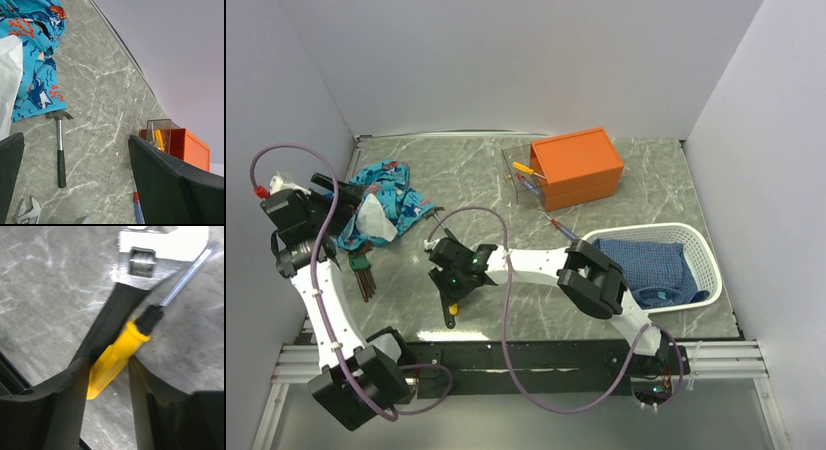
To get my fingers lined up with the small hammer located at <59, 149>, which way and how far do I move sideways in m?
Left by 0.049 meters
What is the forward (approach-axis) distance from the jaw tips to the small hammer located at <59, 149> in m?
0.136 meters
